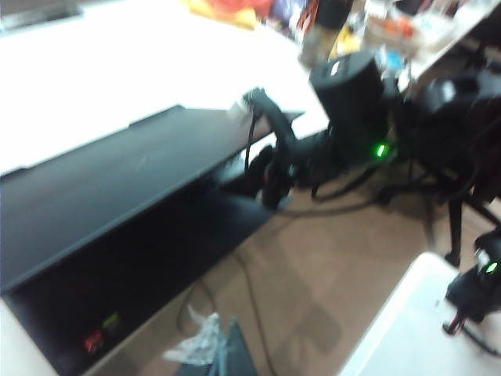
- so is the laptop near 157,259 left of the tool tip or what
1) No
2) Yes
- 2)
- How far is it, along the gripper's heading, from the fingertips to the laptop near 157,259?
1) 26.3 cm
2) 16.6 cm
- 1)
